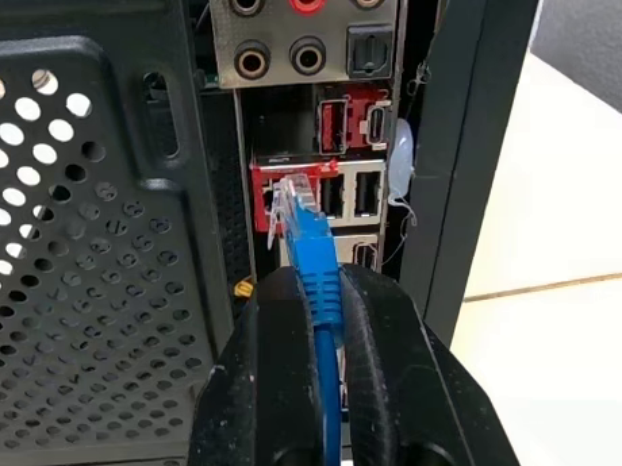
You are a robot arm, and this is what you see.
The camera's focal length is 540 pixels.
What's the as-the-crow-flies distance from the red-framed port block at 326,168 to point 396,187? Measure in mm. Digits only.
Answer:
18
